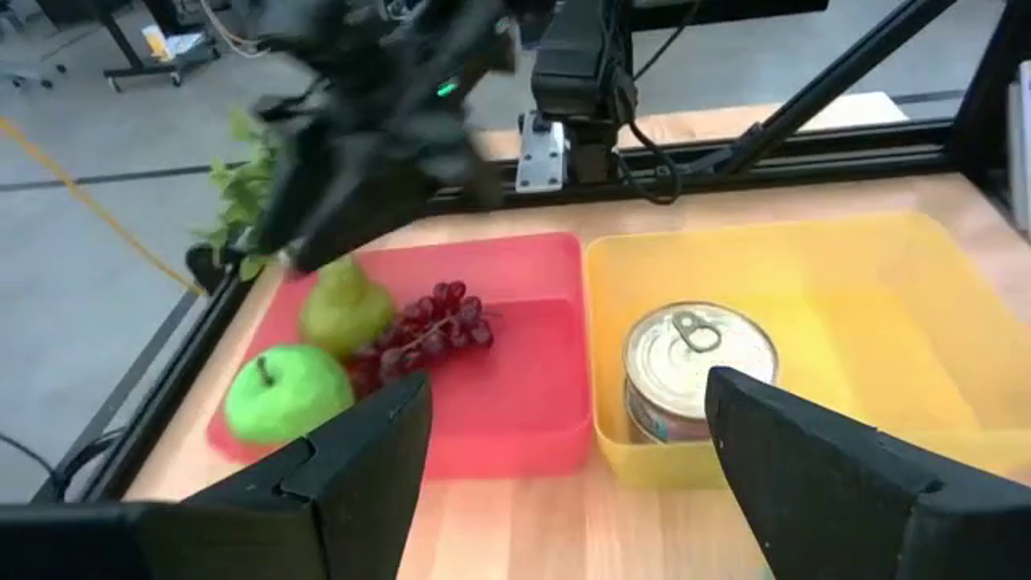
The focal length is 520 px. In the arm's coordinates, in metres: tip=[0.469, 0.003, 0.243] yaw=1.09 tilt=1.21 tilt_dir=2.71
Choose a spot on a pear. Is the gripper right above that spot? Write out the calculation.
Pear: pixel (343, 306)
Spot straight below the gripper: below the picture
Offset right in the picture ≈ -0.173 m
Offset up in the picture ≈ 0.234 m
Picture right, in the arm's axes = (cos(yaw), sin(yaw)) = (cos(1.09), sin(1.09)) = (0.462, 0.887)
Picture up, in the arm's axes = (-sin(yaw), cos(yaw)) = (-0.887, 0.462)
Move = offset right × picture right + offset up × picture up = -0.173 × (0.462, 0.887) + 0.234 × (-0.887, 0.462) = (-0.287, -0.045) m
Target = tip + move = (0.469, 0.003) + (-0.287, -0.045) = (0.182, -0.042) m
Distance to move = √((-0.287)² + (-0.045)²) = 0.291 m
Lined up (within 0.02 m)? 0.291 ≥ 0.02, so no
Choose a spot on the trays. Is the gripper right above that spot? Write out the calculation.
Trays: pixel (567, 401)
Spot straight below the gripper: below the picture
Offset right in the picture ≈ -0.007 m
Offset up in the picture ≈ 0.173 m
Picture right, in the arm's axes = (cos(yaw), sin(yaw)) = (cos(1.09), sin(1.09)) = (0.462, 0.887)
Picture up, in the arm's axes = (-sin(yaw), cos(yaw)) = (-0.887, 0.462)
Move = offset right × picture right + offset up × picture up = -0.007 × (0.462, 0.887) + 0.173 × (-0.887, 0.462) = (-0.157, 0.074) m
Target = tip + move = (0.469, 0.003) + (-0.157, 0.074) = (0.312, 0.077) m
Distance to move = √((-0.157)² + 0.074²) = 0.174 m
Lined up (within 0.02 m)? 0.174 ≥ 0.02, so no
